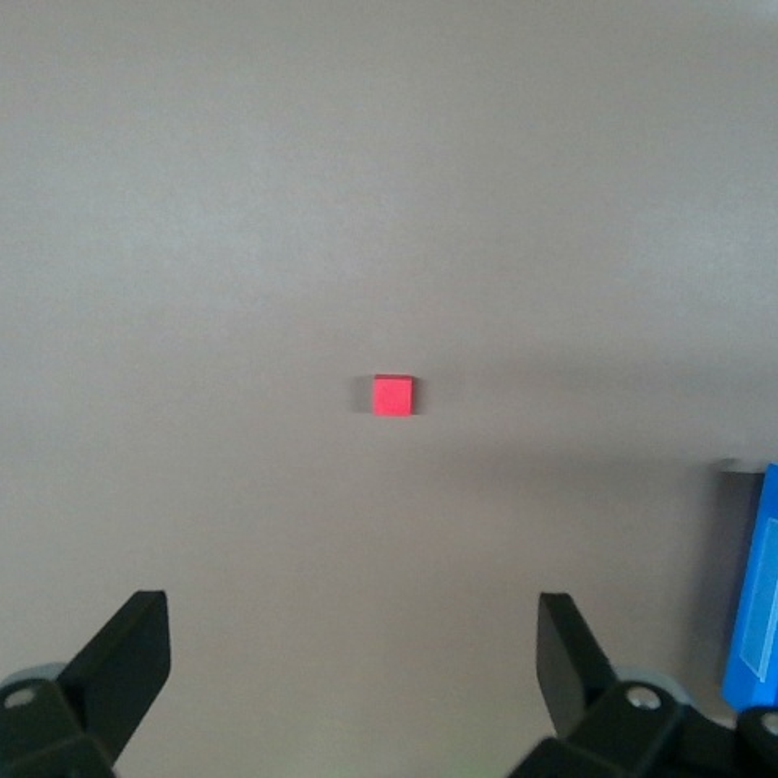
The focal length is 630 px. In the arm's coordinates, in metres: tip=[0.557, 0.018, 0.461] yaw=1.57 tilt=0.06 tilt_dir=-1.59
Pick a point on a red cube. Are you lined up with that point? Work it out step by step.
Red cube: pixel (391, 397)
Spot straight below the gripper: (411, 418)
Gap right in the picture ≈ -0.017 m
Gap up in the picture ≈ 0.023 m
Picture right, in the arm's axes = (cos(yaw), sin(yaw)) = (cos(1.57), sin(1.57)) = (0.001, 1.000)
Picture up, in the arm's axes = (-sin(yaw), cos(yaw)) = (-1.000, 0.001)
Move = gap right · picture right + gap up · picture up = -0.017 · (0.001, 1.000) + 0.023 · (-1.000, 0.001) = (-0.023, -0.017) m
Goal = tip + move = (0.557, 0.018) + (-0.023, -0.017) = (0.534, 0.001) m
Length of the move = √((-0.023)² + (-0.017)²) = 0.029 m
Lined up (within 0.02 m)? 0.029 ≥ 0.02, so no
